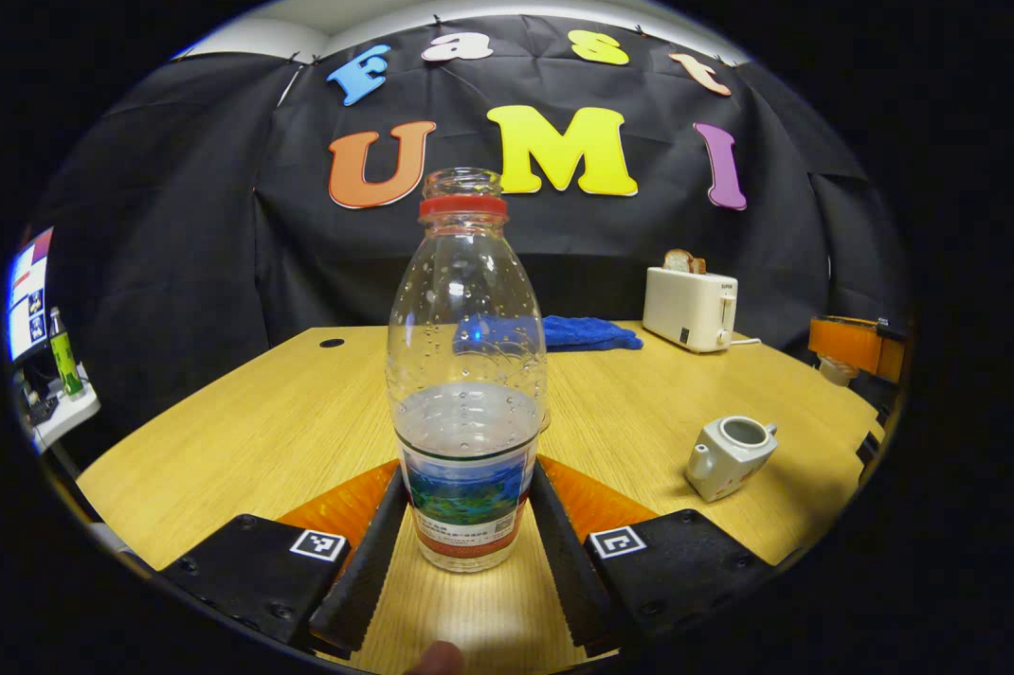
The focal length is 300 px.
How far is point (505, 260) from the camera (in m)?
0.09
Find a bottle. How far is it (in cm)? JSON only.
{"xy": [467, 335], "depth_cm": 8.7}
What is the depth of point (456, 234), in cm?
9.0
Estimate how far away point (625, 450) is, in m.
0.22
